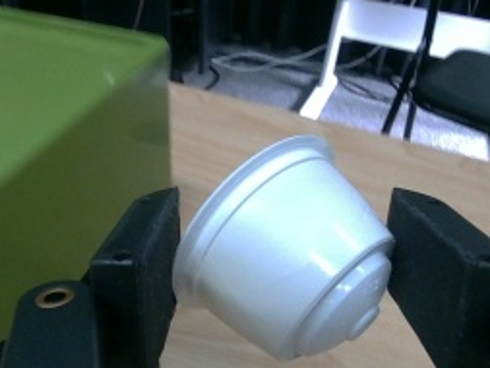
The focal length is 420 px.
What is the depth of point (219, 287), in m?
0.082
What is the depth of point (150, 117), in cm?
19.4
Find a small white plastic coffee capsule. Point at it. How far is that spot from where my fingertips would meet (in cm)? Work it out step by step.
Where the fingertips would meet: pixel (274, 235), depth ≈ 11.2 cm
Small white plastic coffee capsule: pixel (283, 264), depth ≈ 7.7 cm
Forward = object depth - fingertip depth = 7.7 - 11.2 = -3.5 cm
Right of the fingertips ≈ -0.1 cm
Down from the fingertips ≈ 0.3 cm
Straight-line distance = √(forward² + right² + down²) = √((-3.5)² + (-0.1)² + 0.3²) = 3.5 cm
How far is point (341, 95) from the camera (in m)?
1.748
